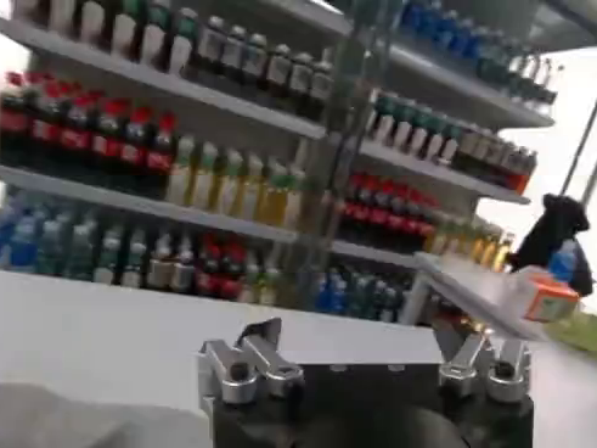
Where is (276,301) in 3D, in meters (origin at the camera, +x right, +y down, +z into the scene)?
(-0.073, 0.272, 1.423)

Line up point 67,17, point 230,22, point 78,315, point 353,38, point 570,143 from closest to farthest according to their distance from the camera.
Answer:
point 78,315
point 67,17
point 353,38
point 230,22
point 570,143

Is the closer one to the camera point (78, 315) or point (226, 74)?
point (78, 315)

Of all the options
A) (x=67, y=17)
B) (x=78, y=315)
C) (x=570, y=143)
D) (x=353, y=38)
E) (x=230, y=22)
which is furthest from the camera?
(x=570, y=143)

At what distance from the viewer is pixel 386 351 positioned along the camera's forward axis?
0.550 m

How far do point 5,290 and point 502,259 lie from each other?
5.532 feet

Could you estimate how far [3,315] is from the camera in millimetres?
404

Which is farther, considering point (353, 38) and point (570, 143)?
point (570, 143)

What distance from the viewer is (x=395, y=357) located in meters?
0.542

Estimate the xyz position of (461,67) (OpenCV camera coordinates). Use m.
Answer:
(0.615, -0.589, 1.463)

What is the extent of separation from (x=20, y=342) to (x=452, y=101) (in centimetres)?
169.0

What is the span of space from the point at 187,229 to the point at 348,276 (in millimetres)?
620

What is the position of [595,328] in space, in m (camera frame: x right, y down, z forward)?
(0.650, 0.228, 0.813)

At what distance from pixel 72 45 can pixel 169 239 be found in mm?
604

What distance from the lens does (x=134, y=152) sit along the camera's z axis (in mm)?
1186

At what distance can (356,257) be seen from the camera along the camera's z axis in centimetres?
166.2

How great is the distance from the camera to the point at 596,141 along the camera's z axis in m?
2.387

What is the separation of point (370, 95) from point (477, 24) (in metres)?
0.630

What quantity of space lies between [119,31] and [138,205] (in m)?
0.470

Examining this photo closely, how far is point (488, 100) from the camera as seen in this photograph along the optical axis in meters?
1.513

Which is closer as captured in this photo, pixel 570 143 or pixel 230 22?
pixel 230 22

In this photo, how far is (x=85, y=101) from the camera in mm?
1159

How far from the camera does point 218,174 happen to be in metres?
1.293
